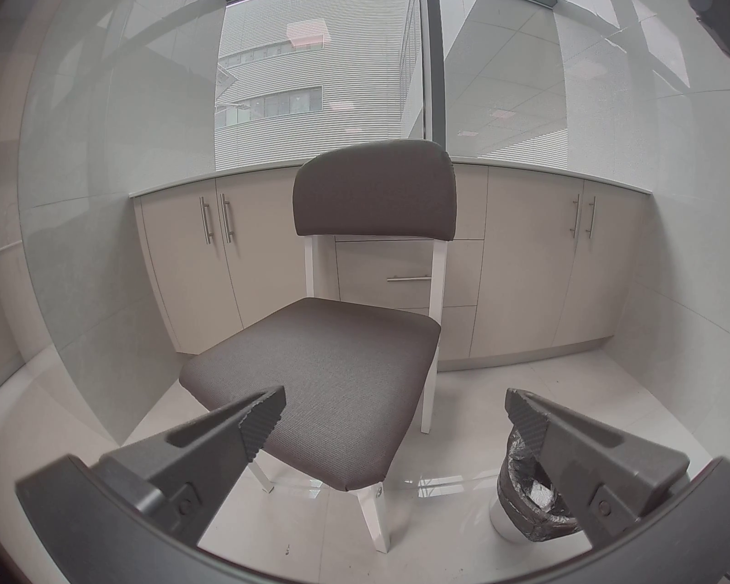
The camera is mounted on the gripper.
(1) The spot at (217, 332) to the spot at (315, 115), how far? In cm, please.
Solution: 109.2 centimeters
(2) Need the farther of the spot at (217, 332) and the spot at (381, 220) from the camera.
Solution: The spot at (217, 332)
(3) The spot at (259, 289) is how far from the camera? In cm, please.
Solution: 78.9 centimeters
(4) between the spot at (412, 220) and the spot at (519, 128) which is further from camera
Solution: The spot at (519, 128)
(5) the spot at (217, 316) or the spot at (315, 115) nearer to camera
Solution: The spot at (217, 316)
